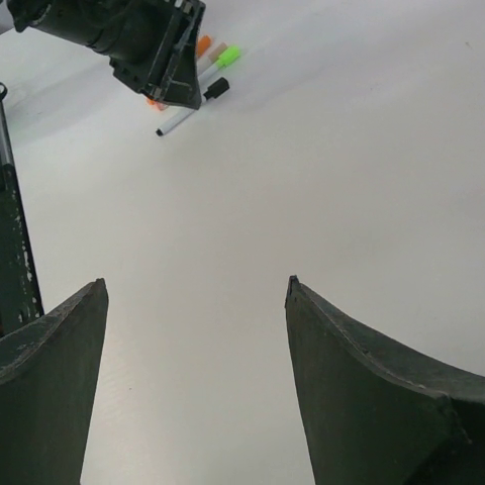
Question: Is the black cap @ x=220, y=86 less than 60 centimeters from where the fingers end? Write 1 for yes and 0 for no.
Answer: 1

